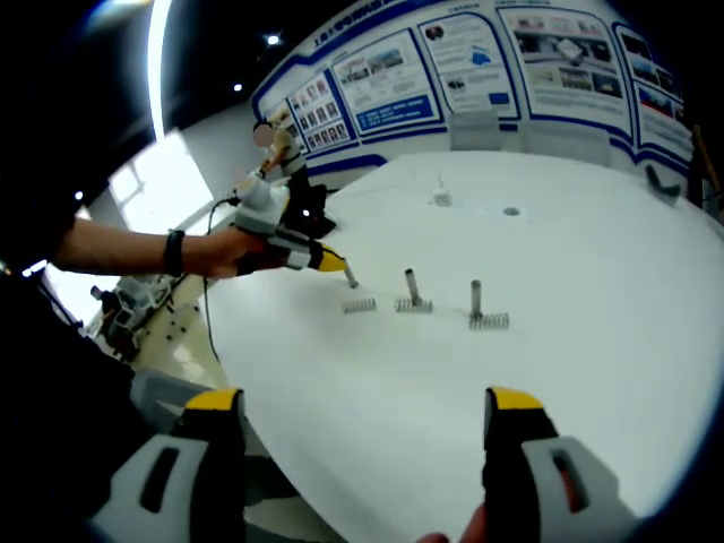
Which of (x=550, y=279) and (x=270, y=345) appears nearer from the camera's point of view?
(x=550, y=279)

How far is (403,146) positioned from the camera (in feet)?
7.591

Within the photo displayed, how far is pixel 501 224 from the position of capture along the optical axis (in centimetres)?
40.5

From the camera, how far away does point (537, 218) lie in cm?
38.0

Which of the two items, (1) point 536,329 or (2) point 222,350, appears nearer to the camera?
(1) point 536,329

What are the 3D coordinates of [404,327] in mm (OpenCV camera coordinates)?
(51, 62, 307)

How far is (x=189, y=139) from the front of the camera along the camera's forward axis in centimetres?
277.7

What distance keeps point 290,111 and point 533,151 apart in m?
3.588

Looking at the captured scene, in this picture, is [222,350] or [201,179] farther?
[201,179]

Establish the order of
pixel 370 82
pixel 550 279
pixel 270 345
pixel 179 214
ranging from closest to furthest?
pixel 550 279
pixel 270 345
pixel 370 82
pixel 179 214

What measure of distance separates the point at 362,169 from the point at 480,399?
3.214 meters

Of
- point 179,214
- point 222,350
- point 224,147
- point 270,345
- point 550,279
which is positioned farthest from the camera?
point 224,147

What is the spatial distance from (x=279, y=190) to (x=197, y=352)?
82.80 inches

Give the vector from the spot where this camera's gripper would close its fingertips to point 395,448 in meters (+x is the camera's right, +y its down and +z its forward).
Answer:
(0.025, 0.103, 0.064)

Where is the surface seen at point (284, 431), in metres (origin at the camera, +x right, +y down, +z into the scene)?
(-0.099, 0.185, 0.236)

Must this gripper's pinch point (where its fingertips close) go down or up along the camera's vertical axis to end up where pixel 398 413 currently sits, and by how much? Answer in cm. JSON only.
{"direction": "down", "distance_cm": 7.8}

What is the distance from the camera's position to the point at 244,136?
11.546 feet

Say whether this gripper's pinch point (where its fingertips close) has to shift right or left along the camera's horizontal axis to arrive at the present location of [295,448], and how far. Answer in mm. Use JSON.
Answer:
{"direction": "left", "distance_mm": 84}

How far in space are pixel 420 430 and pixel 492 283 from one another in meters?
0.223

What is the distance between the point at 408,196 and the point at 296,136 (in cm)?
357.7

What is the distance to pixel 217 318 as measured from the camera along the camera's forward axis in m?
0.495

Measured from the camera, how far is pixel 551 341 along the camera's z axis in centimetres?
20.8

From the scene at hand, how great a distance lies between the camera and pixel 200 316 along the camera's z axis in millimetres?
2125

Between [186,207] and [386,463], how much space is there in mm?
4547

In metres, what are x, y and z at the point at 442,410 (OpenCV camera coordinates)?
(0.078, 0.131, 0.206)

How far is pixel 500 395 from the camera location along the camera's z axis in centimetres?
8.9

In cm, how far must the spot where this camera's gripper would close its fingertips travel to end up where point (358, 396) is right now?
14.5
